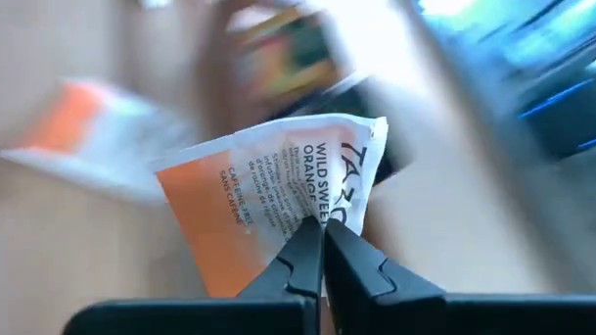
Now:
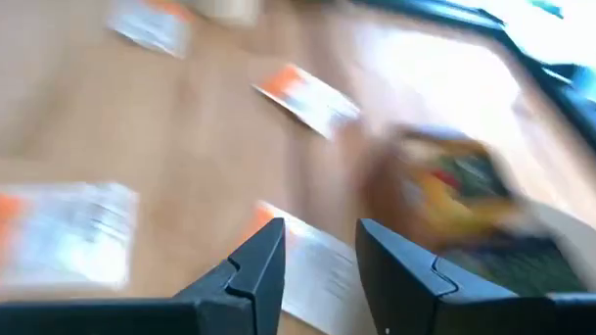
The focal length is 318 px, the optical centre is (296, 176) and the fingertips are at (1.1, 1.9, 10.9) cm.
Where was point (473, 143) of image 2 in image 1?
[306, 9]
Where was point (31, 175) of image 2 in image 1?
out of view
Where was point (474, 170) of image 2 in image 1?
[303, 37]
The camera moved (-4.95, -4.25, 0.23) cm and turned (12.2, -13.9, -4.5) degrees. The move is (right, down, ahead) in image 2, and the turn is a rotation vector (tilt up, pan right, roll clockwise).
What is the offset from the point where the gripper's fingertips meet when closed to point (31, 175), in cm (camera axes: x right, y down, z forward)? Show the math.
Same point in image 1: out of view, so can't triangulate
Depth by eye ≈ 21.0 cm
Right of the camera ≈ -17.7 cm
Down from the camera ≈ -0.1 cm
Offset = (right, down, depth) - fingertips = (-17.7, -0.1, 21.0) - (1.1, 1.9, 10.9) = (-18.8, -2.0, 10.1) cm
If I closed now, would that point be between the fingertips? no
